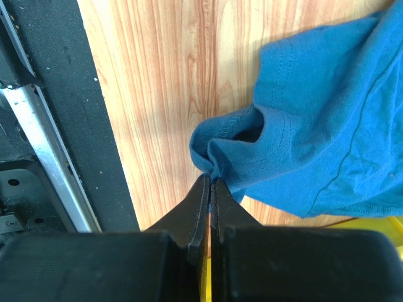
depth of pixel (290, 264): 31 mm
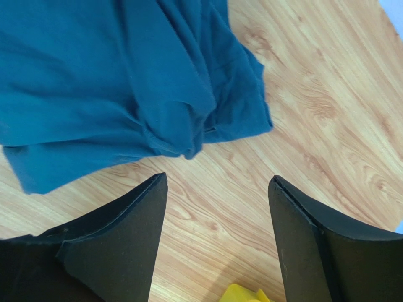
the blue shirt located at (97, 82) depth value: 209 mm
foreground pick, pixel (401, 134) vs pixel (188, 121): pixel (188, 121)
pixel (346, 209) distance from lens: 364 mm
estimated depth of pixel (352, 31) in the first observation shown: 156 mm
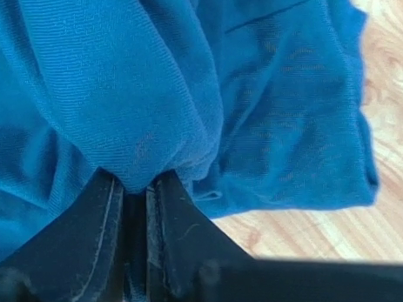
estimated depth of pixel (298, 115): 198 mm
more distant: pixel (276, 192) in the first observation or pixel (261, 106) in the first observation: pixel (276, 192) in the first observation
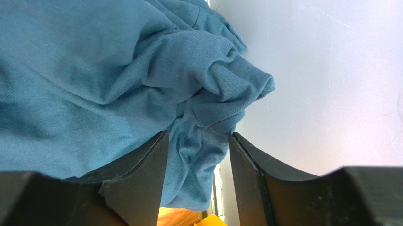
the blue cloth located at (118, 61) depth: 146 mm
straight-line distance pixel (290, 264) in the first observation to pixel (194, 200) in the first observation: 75 mm
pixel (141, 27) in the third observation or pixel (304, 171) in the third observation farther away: pixel (304, 171) in the third observation
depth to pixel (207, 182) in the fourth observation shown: 186 mm
